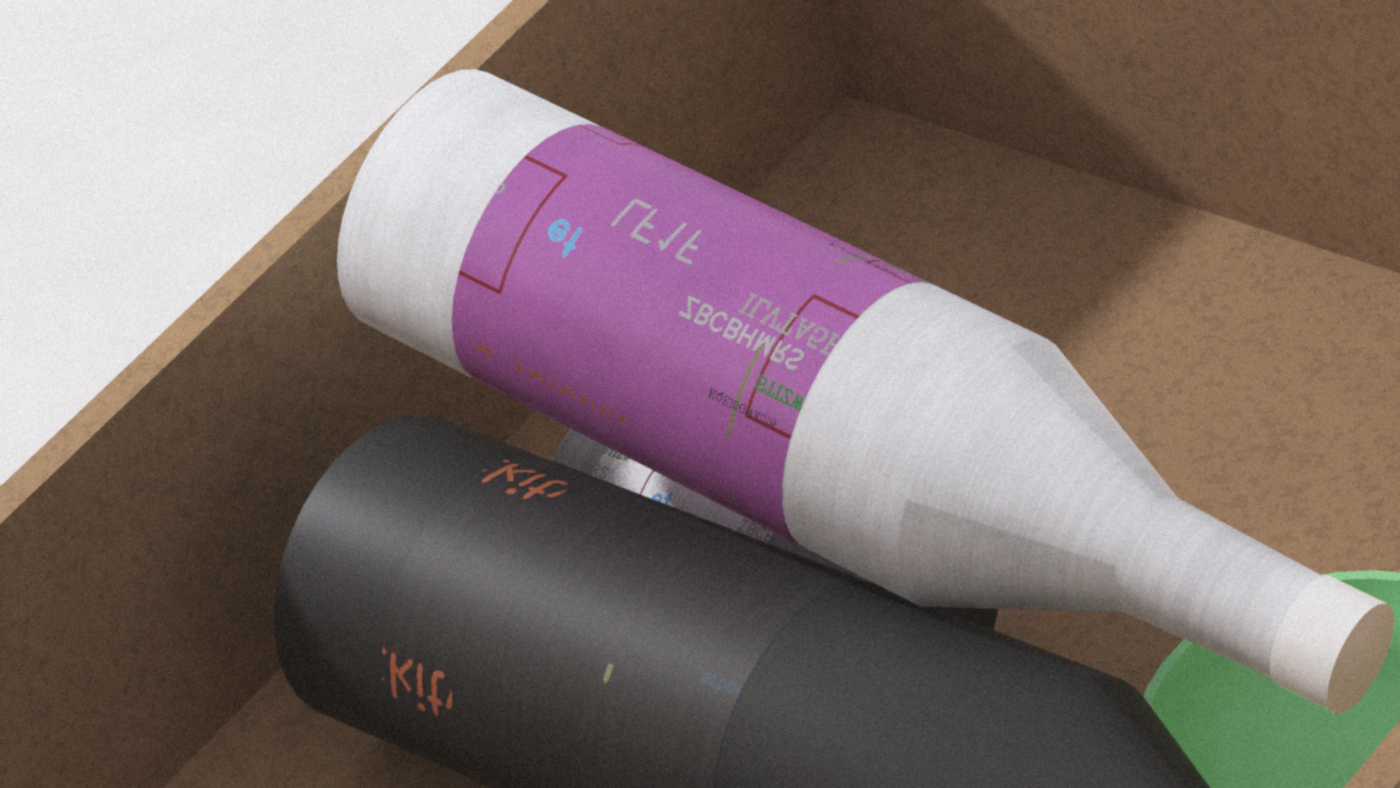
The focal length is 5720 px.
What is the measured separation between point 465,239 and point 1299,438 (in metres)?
0.26

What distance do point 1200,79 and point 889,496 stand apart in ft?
0.84

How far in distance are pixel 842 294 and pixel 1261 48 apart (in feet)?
0.69

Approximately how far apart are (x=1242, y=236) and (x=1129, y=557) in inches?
10.44

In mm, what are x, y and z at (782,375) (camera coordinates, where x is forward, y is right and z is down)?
(1456, 21, -5)

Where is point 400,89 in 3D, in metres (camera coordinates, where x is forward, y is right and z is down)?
(1.824, -0.095, -0.097)

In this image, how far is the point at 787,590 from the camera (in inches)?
57.99

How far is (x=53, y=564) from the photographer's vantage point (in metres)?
1.54

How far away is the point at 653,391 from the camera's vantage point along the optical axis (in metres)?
1.48

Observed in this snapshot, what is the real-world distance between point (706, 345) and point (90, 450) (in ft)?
0.60

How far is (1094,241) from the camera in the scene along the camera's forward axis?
66.44 inches

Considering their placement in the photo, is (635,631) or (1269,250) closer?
(635,631)

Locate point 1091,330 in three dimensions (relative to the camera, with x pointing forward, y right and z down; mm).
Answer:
(1659, 113, -18)

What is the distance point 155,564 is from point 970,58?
306mm

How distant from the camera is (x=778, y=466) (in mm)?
1459

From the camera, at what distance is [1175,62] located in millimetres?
1649

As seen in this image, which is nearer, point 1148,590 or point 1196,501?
point 1148,590

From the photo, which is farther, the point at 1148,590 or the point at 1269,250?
the point at 1269,250

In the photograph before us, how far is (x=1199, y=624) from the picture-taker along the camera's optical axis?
142.2 centimetres

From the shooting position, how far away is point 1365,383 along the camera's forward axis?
1.61 meters

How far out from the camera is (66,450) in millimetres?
1538
